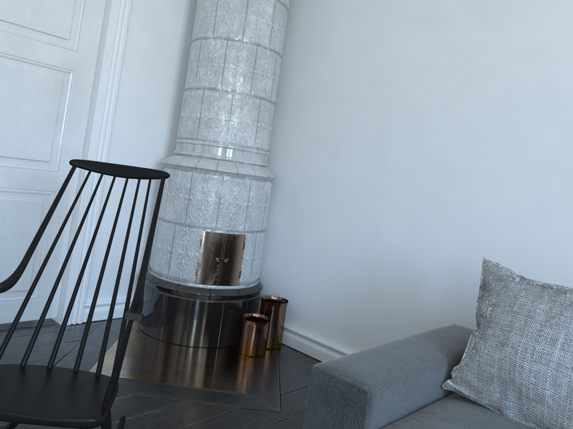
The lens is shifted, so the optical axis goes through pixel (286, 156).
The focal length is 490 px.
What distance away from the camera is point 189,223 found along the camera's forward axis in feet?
9.48

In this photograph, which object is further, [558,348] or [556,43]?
[556,43]

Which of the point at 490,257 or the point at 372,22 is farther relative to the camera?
the point at 372,22

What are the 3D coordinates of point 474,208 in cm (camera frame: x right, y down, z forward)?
(92, 26, 241)

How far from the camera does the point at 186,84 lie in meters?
3.15

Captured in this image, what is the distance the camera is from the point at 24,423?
1.18 meters

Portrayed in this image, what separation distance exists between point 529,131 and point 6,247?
9.07 ft

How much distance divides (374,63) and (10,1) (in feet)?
6.67

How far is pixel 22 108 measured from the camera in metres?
2.71

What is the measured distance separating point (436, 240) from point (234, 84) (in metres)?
1.46

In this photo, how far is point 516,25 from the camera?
2.38m

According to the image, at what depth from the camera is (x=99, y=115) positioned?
2.95m

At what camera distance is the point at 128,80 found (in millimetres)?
3099

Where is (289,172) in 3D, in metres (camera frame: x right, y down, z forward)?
(0.02, 0.11, 3.27)

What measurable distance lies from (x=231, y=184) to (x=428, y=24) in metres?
1.43

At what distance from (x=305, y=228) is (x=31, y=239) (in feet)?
5.24

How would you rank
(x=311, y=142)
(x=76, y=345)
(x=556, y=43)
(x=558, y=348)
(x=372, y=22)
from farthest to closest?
1. (x=311, y=142)
2. (x=372, y=22)
3. (x=76, y=345)
4. (x=556, y=43)
5. (x=558, y=348)

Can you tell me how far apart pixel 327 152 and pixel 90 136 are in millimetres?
1432

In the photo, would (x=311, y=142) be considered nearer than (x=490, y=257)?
No

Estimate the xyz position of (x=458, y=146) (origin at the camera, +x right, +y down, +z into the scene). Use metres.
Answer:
(0.87, -0.05, 2.50)

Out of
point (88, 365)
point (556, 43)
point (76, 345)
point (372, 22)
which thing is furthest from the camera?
point (372, 22)

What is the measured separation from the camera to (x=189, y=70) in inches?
123

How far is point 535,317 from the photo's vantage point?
5.24 ft
